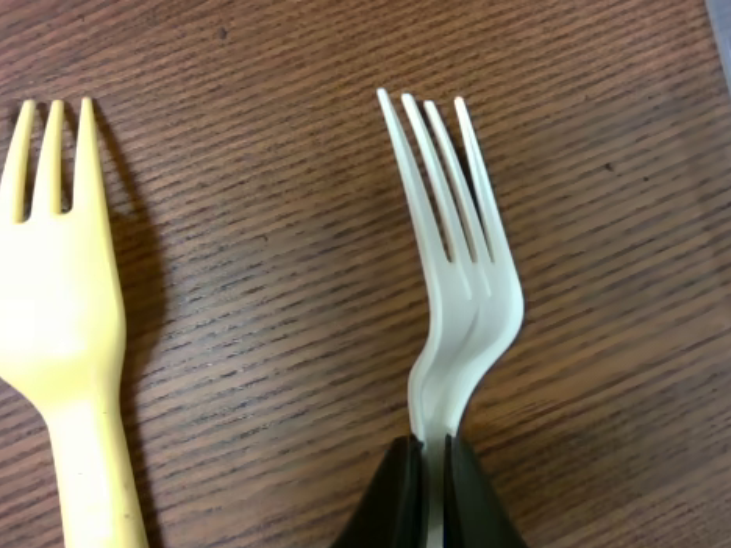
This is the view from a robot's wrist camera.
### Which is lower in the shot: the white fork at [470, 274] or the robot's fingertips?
the robot's fingertips

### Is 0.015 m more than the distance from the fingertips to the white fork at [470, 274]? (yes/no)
no

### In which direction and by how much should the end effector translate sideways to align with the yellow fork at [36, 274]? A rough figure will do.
left by 7 cm

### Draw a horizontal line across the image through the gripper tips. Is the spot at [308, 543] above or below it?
below

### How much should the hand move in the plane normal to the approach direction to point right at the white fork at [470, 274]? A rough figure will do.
right by 1 cm, up by 3 cm

